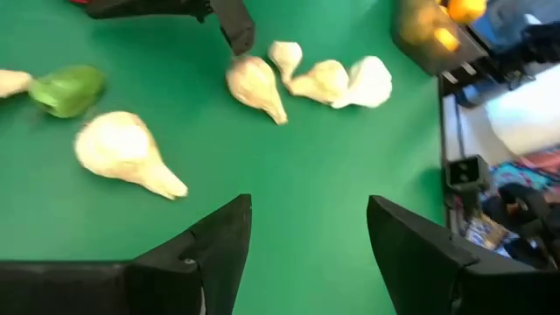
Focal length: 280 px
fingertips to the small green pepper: 142 mm left / 37 mm up / 77 mm forward.
